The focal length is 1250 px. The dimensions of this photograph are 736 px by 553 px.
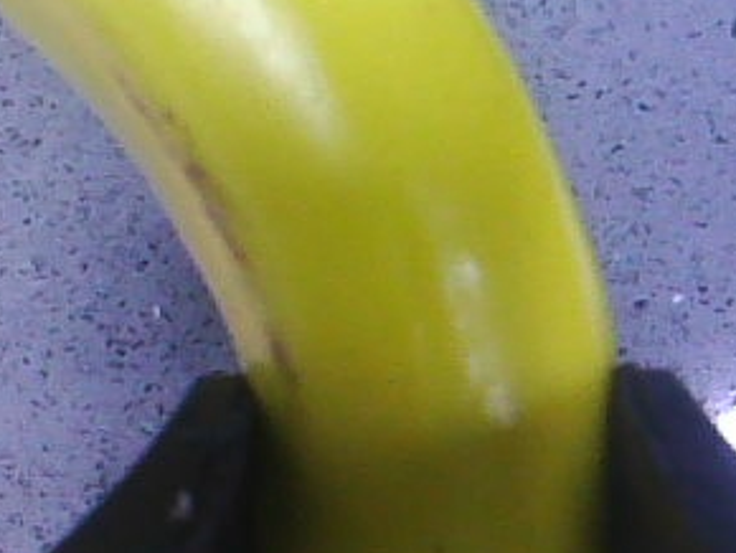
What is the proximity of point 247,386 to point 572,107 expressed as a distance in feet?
0.554

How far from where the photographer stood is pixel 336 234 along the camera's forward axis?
9.6 cm

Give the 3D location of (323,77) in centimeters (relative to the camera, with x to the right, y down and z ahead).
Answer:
(-0.3, -1.5, 9.3)

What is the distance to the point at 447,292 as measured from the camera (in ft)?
0.319

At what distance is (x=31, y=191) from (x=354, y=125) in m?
0.200

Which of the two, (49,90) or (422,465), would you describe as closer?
(422,465)

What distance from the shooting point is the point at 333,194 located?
0.311 feet

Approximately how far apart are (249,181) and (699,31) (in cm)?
19.1

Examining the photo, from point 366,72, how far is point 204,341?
0.601 feet

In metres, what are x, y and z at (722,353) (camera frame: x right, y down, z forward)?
(0.073, 0.016, 0.256)

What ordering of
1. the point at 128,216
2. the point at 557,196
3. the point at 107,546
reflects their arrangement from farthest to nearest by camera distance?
the point at 128,216 → the point at 557,196 → the point at 107,546

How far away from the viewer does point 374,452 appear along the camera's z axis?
0.100m

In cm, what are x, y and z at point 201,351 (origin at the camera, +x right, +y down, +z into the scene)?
(-3.5, 1.6, 27.1)

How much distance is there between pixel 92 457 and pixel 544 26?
0.437 feet

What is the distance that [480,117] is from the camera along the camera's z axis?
9.8 centimetres

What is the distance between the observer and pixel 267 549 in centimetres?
10.5

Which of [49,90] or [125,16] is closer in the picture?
[125,16]

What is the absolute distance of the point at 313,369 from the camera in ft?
0.327

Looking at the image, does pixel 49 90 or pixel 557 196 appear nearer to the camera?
pixel 557 196

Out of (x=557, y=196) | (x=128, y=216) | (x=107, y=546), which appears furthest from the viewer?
(x=128, y=216)

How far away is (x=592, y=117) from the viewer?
0.264m

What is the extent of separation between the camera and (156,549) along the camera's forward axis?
0.083m
